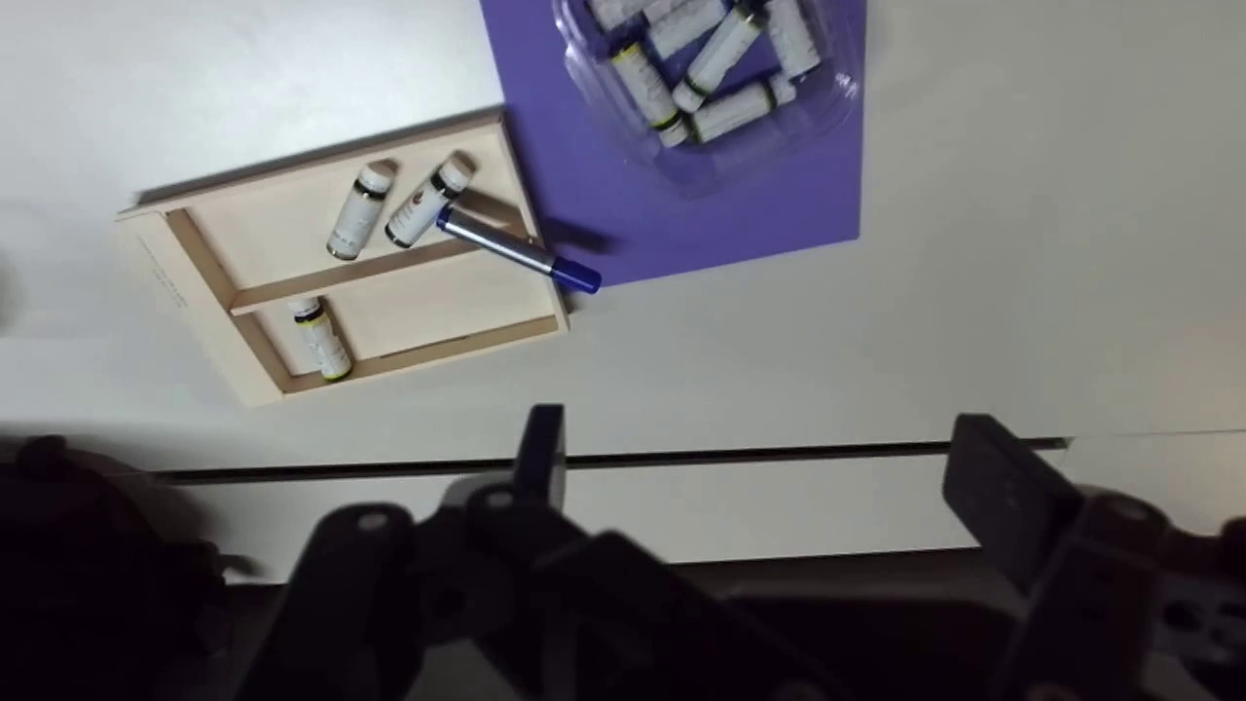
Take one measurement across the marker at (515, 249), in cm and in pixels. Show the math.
Actual size ≈ 12.9 cm
Opposite edges: (438, 214), (599, 287)
Size in the image = sqrt((599 - 438)^2 + (287 - 214)^2) = 177 px
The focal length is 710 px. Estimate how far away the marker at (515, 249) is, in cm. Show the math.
Distance = focal length * actual size / size in the image = 710 * 12.9 / 177 = 51.7 cm
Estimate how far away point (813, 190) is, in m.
0.569
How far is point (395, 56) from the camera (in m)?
0.485
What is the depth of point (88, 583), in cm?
61.8
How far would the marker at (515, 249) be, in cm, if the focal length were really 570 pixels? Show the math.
Distance = focal length * actual size / size in the image = 570 * 12.9 / 177 = 41.5 cm
